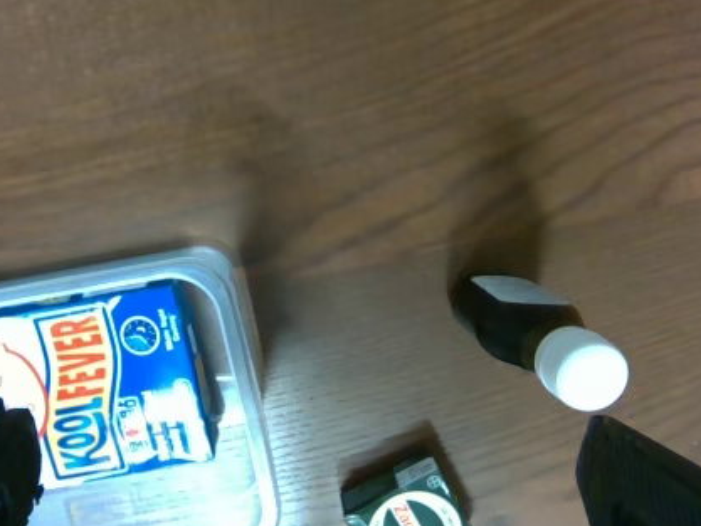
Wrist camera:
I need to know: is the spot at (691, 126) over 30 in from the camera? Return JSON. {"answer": false}
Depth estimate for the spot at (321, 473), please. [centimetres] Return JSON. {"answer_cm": 34.1}
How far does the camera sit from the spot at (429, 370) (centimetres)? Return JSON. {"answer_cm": 33.5}
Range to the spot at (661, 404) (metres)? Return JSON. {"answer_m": 0.354}
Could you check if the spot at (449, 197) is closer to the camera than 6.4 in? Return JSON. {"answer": false}
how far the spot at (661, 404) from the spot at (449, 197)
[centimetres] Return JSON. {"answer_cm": 18.9}
